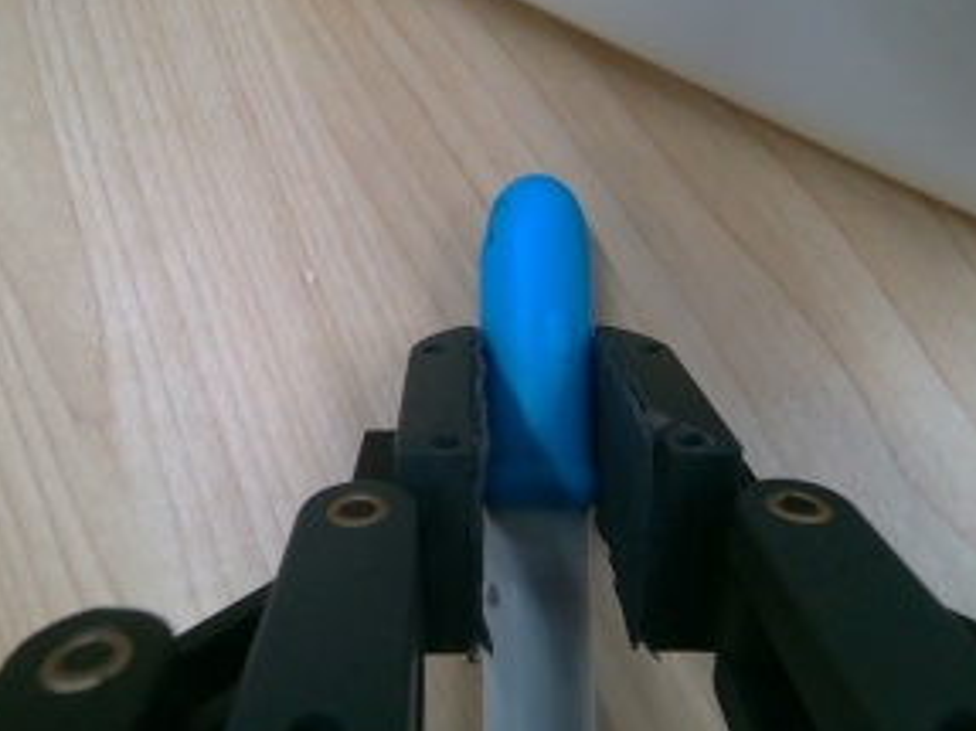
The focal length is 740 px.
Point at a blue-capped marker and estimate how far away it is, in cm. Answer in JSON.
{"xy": [532, 249], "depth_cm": 9.4}
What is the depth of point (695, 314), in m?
0.12
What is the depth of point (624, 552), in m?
0.08
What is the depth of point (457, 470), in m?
0.07
